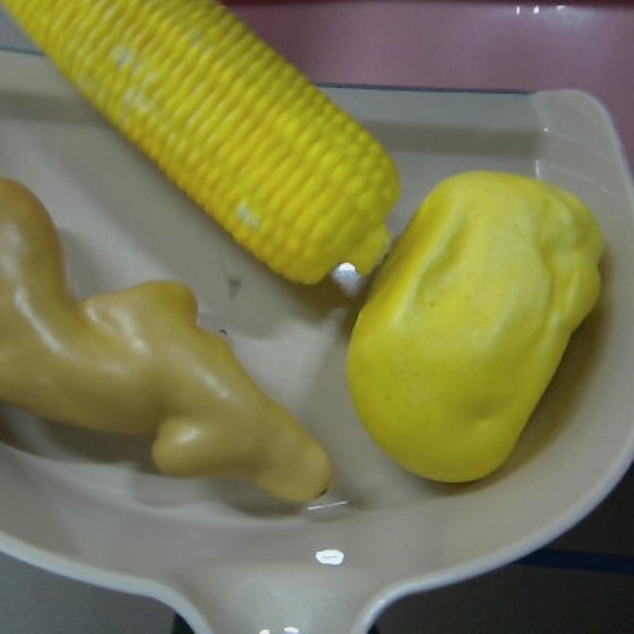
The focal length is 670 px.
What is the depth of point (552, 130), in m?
0.24
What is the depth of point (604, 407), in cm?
19.0
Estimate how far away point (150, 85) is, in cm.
20.7
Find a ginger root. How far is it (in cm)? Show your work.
Position in the image: (97, 358)
Edge pixels: (79, 427), (170, 281)
Span in the image = √((170 - 79)² + (427 - 281)²) = 172 px
Physical span ≈ 4.9 cm
Distance = focal length × physical span / span in the image = 670 × 4.9 / 172 = 19.1 cm
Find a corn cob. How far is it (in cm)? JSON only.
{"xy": [198, 100], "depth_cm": 20.4}
